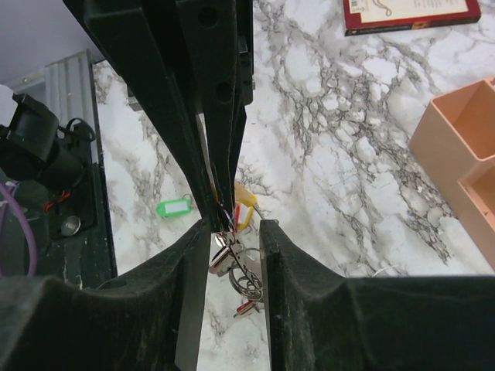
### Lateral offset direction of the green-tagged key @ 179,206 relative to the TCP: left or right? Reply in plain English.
Relative to the end effector, the green-tagged key @ 179,206 falls on the left.

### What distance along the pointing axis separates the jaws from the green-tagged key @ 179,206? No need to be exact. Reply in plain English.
The fingertips would come level with the green-tagged key @ 179,206 after a forward move of 16 centimetres.

